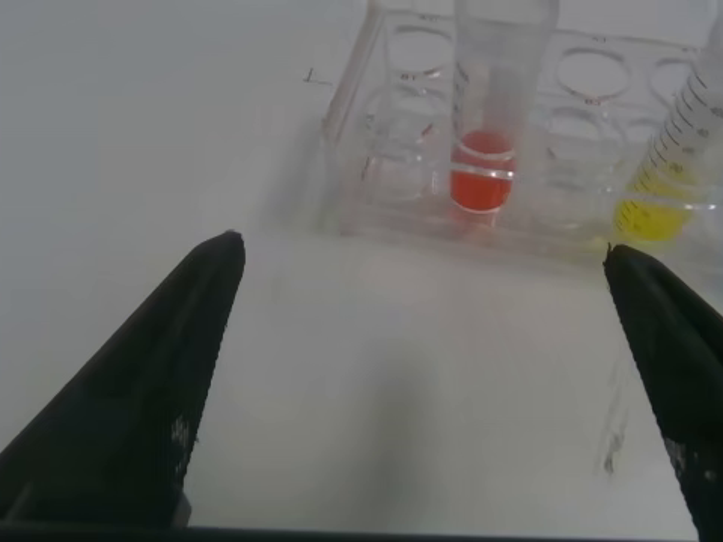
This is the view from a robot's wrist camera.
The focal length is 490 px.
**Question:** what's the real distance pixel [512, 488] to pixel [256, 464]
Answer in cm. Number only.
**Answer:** 10.9

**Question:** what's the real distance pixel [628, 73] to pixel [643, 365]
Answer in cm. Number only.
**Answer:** 24.9

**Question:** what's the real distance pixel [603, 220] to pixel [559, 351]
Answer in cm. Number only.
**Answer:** 7.3

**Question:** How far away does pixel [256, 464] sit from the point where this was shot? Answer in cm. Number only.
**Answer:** 21.4

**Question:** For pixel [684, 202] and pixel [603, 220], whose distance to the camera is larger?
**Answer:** pixel [603, 220]

